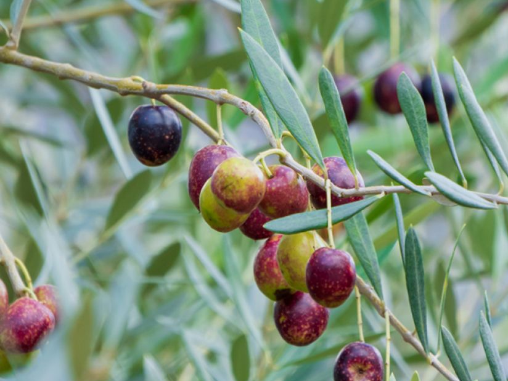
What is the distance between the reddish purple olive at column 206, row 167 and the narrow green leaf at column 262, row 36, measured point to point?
42 millimeters
